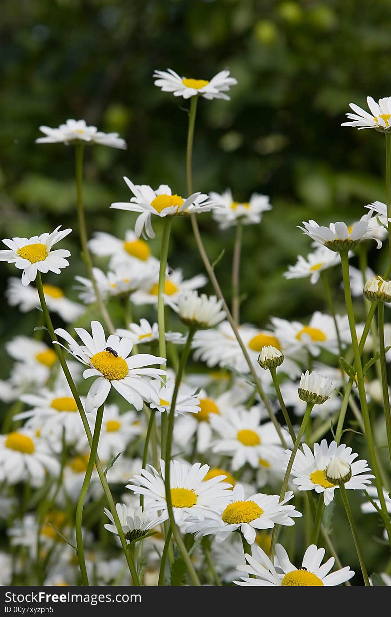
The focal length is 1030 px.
The real-world length of the flower head seen from side at (293, 572) comes to approximately 4.8 centimetres.
The estimated depth of the flower head seen from side at (293, 572) from the camera is 41.8 centimetres.
The overall length of the yellow disc floret at (241, 512) works out to 1.7 centimetres.
The distance of the yellow disc floret at (241, 512) from the bent stem at (88, 430) is about 7.4 centimetres.
